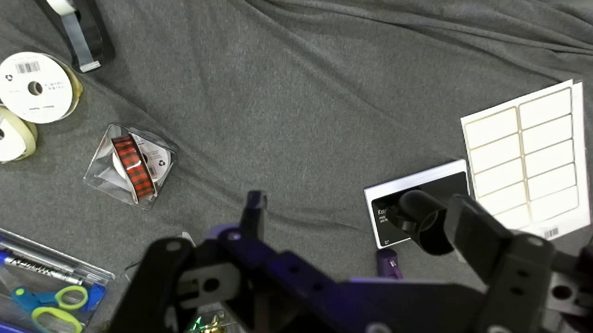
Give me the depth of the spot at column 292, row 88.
The spot at column 292, row 88 sits 55.2 cm from the camera.
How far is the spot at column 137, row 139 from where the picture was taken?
The spot at column 137, row 139 sits 51.6 cm from the camera.
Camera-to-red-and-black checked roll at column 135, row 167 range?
From the look of it, the red-and-black checked roll at column 135, row 167 is 43.4 cm from the camera.
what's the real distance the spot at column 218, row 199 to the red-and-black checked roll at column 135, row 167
The red-and-black checked roll at column 135, row 167 lies at a distance from the spot at column 218, row 199 of about 17.6 cm.
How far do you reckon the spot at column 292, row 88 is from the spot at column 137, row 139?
The direct distance between the spot at column 292, row 88 and the spot at column 137, row 139 works out to 25.2 cm.
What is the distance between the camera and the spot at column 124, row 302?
The spot at column 124, row 302 is at a depth of 8.4 cm.
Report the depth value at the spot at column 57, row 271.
The spot at column 57, row 271 is at a depth of 56.1 cm.
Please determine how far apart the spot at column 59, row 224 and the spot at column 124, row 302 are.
The distance from the spot at column 59, row 224 to the spot at column 124, row 302 is 59.4 cm.
